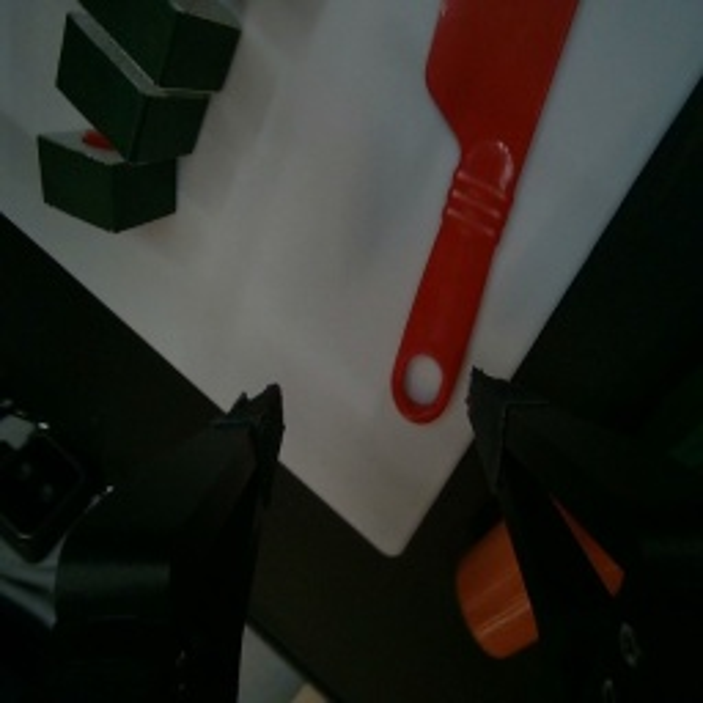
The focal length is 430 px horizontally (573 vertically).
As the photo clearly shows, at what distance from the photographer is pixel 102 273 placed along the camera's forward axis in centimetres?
22.7

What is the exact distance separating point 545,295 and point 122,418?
22.8cm

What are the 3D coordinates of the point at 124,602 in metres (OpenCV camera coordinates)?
(-0.037, 0.031, 0.069)

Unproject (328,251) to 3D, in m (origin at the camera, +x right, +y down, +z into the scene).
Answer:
(-0.011, -0.033, 0.189)

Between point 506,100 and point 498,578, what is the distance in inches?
5.18

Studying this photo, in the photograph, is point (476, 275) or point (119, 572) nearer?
point (119, 572)

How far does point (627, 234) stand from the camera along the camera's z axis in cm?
15.4

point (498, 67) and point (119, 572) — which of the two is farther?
point (498, 67)

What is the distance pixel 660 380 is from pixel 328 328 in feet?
0.441

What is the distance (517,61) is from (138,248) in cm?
18.3

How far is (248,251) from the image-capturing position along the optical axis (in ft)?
0.658

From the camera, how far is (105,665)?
0.219 feet

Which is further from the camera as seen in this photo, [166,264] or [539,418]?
[166,264]

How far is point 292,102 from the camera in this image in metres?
0.179

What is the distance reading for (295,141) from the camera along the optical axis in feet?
0.597

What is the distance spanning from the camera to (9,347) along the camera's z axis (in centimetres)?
26.3

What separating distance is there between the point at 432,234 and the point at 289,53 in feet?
0.264

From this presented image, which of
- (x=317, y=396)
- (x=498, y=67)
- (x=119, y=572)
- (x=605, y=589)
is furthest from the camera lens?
(x=317, y=396)

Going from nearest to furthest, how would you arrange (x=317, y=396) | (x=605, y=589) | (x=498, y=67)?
(x=605, y=589), (x=498, y=67), (x=317, y=396)

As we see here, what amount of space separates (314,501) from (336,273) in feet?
0.301

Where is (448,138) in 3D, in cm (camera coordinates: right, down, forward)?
(3.6, -6.1, 16.3)

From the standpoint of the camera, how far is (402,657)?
0.766ft

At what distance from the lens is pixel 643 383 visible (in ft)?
0.537
